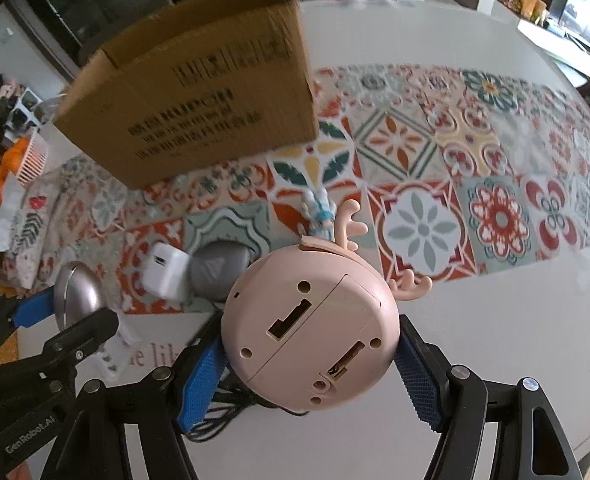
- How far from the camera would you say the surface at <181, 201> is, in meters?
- I'd estimate 0.272m.
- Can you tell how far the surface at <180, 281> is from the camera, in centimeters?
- 21.5cm.
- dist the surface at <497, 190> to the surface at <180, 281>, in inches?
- Just about 12.8in.
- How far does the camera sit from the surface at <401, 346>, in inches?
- It's about 3.6in away.
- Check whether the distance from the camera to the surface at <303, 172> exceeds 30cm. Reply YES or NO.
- NO
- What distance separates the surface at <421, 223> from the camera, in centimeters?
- Close to 22.0cm.
